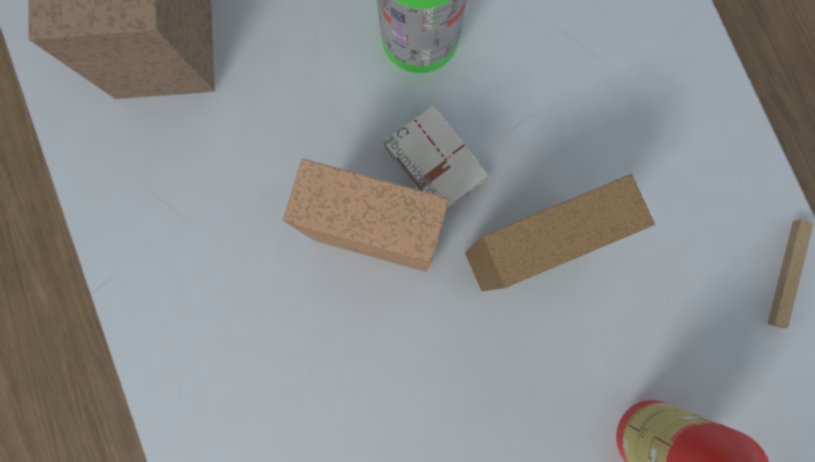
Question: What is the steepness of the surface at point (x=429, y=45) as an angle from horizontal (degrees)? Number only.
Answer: 90

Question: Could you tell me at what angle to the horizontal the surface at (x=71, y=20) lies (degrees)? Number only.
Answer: 0

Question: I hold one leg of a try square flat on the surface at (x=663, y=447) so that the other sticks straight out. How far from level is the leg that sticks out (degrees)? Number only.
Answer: 0

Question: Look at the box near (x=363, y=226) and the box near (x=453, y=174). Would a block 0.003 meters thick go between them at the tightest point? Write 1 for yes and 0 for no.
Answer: 1

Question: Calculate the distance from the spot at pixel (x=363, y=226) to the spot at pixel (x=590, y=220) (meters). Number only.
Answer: 0.122

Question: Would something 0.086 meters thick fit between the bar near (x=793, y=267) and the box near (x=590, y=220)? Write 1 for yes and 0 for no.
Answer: 1

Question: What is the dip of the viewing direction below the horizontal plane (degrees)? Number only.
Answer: 84

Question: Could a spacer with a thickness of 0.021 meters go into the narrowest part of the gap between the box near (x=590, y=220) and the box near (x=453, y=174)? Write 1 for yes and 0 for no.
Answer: 1

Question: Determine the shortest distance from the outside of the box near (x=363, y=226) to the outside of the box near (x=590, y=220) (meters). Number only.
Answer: 0.022

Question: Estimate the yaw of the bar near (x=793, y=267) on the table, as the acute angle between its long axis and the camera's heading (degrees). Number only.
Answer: 20

